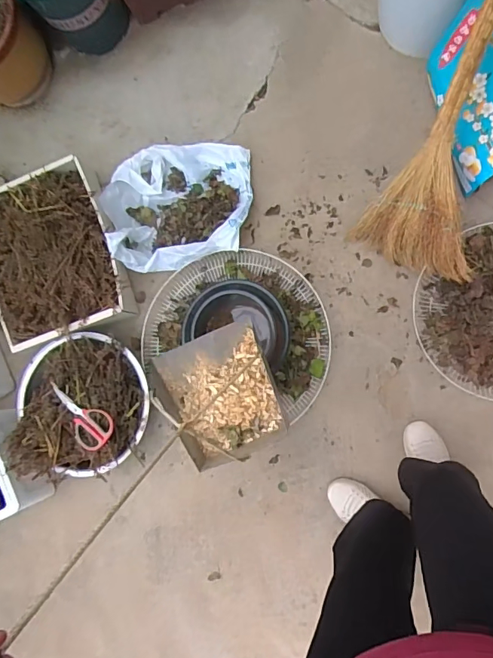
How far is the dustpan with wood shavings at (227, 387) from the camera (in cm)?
98.8
